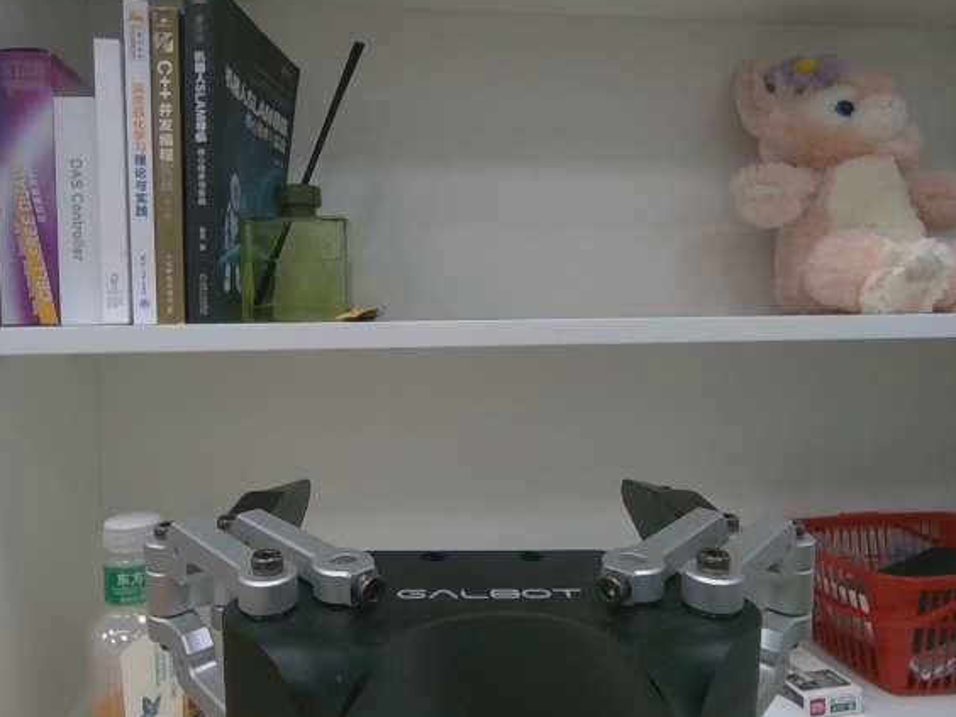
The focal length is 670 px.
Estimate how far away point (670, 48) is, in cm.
71.7
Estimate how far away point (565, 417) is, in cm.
72.2
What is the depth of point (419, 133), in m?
0.69
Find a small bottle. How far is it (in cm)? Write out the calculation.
Location: (297, 250)
Opposite edges: (243, 254), (346, 252)
Span in the image = sqrt((346 - 243)**2 + (254 - 252)**2) = 103 px
Real span ~ 8.7 cm
Depth = focal length * real span / span in the image = 670 * 8.7 / 103 = 56.6 cm
